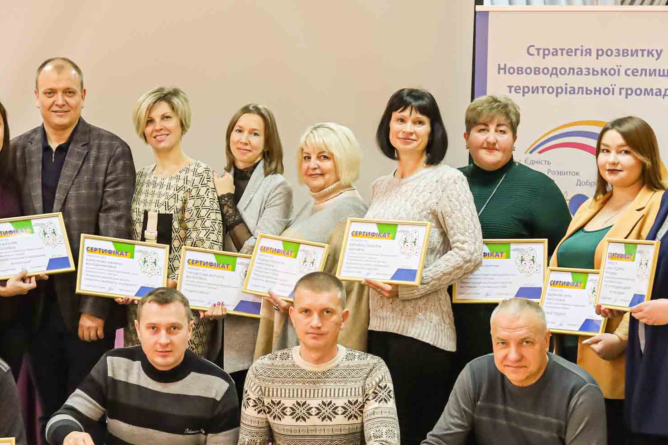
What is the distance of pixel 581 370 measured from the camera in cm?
352

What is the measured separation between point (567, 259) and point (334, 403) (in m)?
0.97

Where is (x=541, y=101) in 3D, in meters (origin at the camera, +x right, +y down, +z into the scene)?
(0.93, -0.54, 5.34)

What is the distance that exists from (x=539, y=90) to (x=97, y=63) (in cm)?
207

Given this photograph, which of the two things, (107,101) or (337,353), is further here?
(107,101)

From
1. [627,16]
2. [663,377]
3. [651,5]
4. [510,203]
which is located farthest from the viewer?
[651,5]

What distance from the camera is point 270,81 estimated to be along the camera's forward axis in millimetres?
5670

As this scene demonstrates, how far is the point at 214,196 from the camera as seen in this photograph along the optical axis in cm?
421

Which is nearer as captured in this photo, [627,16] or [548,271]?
[548,271]

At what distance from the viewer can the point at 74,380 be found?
4.20 metres

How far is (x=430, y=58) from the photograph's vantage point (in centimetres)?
571

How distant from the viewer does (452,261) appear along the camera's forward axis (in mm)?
3890

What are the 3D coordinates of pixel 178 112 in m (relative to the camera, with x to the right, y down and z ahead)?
(-0.57, -0.40, 4.21)

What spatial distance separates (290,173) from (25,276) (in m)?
1.97

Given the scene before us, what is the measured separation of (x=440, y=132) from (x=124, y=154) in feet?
3.75

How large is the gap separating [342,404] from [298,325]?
28 centimetres

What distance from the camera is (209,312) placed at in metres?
4.04

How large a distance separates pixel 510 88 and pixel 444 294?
1651mm

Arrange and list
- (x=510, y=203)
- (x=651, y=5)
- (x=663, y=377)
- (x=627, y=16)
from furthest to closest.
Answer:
(x=651, y=5) > (x=627, y=16) > (x=510, y=203) > (x=663, y=377)

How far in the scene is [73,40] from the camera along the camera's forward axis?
5491 mm

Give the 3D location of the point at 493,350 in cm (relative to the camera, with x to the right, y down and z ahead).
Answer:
(52, 42, 386)

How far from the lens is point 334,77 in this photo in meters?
5.70
